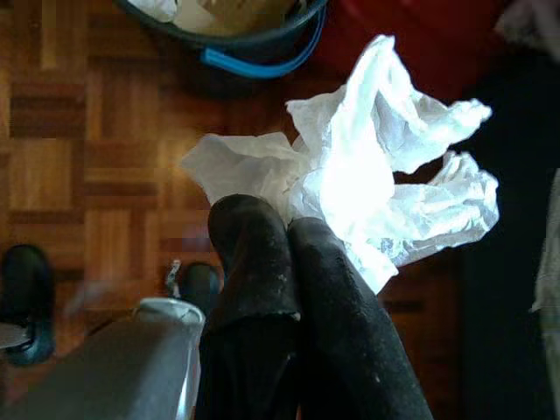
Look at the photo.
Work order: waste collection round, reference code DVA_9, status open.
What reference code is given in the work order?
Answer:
DVA_9
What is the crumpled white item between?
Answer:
The black gripper fingers.
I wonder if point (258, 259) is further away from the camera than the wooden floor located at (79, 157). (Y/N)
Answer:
N
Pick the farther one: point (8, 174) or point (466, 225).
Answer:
I think point (8, 174).
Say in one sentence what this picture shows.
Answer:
A black two-fingered gripper is holding a crumpled, thin white sheet above a wooden parquet floor, with a dark bucket-like container nearby.
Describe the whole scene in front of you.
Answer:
Your black gripper fingers reach up from the bottom of the view and hold a crumpled, translucent white sheet. Below is a brown parquet floor, with a dark round container with a blue handle at the top. A red surface and a dark area are on the right side, and part of a grey object is at the lower left.
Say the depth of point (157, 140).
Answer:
653 mm from the camera.
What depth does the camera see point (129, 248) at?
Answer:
Around 655 mm.
